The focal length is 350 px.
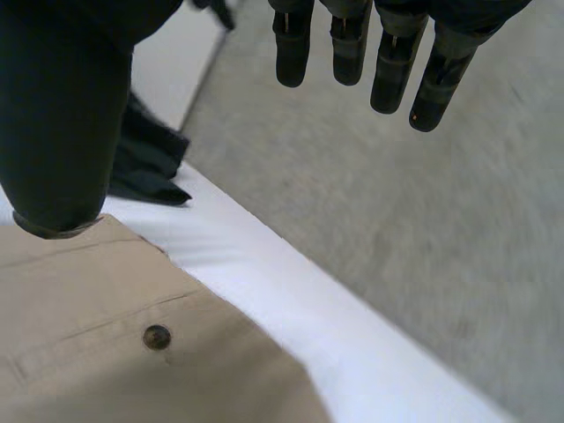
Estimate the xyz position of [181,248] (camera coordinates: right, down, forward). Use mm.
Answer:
(-131, 55, 470)

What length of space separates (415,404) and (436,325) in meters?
0.191

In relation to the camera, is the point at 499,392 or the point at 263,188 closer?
the point at 499,392

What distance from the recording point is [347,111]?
678mm

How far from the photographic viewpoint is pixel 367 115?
0.657 metres

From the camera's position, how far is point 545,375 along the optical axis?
1.628 ft

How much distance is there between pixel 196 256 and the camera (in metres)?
0.472

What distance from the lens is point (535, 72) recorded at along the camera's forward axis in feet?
1.700

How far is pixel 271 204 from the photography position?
2.503ft

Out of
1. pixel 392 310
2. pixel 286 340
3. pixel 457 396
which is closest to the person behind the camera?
pixel 286 340

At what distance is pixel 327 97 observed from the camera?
702 mm

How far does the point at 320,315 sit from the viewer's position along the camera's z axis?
50.3 cm

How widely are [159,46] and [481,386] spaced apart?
959mm

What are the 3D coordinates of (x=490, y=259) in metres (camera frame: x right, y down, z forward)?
(0.331, 0.080, 0.539)

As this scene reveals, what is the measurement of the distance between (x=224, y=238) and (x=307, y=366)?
26.3cm

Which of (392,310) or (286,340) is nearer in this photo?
(286,340)

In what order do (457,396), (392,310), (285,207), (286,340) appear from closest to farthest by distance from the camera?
(286,340) < (457,396) < (392,310) < (285,207)

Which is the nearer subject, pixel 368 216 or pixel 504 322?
pixel 504 322

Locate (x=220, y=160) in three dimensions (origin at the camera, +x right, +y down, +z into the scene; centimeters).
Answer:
(-14.2, -11.7, 84.9)

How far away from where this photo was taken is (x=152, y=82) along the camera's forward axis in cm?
86.5

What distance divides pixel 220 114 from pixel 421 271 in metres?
0.580

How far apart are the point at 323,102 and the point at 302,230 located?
0.264 metres

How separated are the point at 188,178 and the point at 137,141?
179 millimetres
